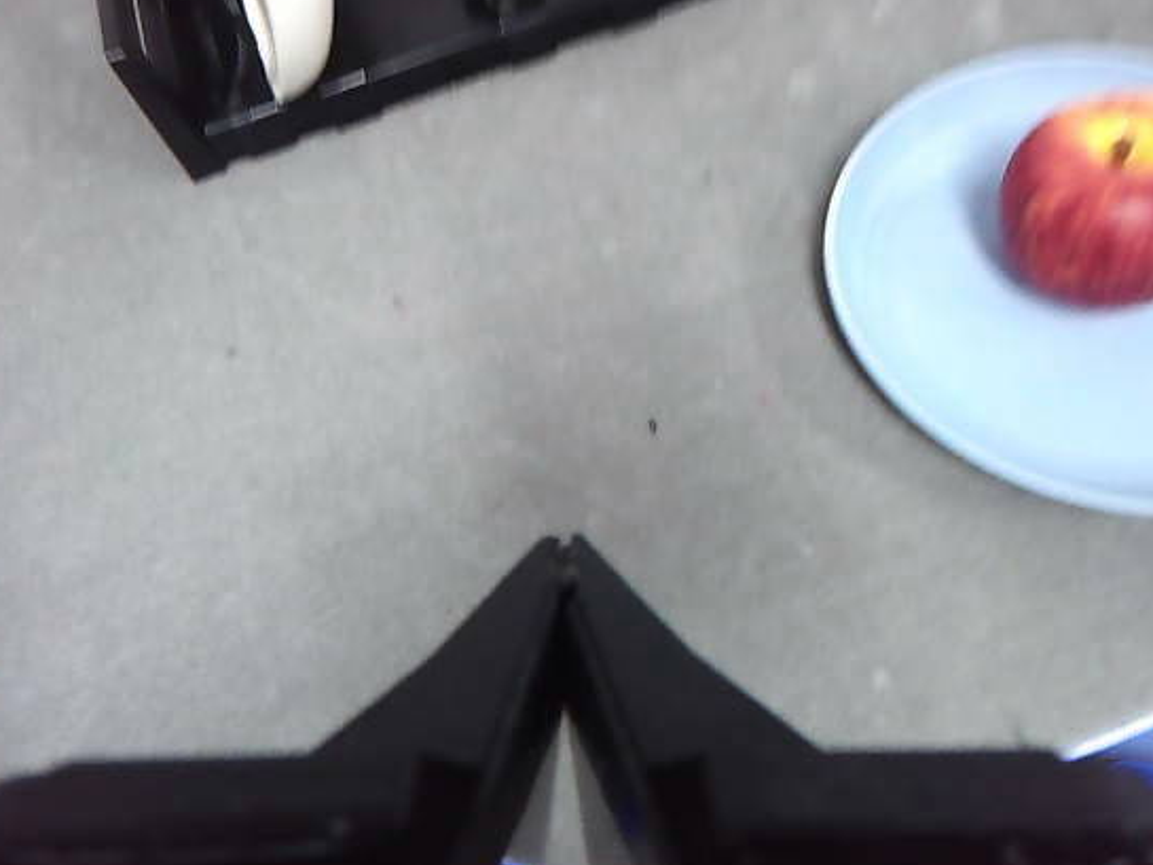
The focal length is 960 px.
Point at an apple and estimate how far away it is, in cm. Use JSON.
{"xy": [1111, 191], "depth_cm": 31.7}
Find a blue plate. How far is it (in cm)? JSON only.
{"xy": [1084, 405], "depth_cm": 34.4}
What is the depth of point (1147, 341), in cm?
35.2
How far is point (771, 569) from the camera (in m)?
0.337
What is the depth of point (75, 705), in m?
0.349
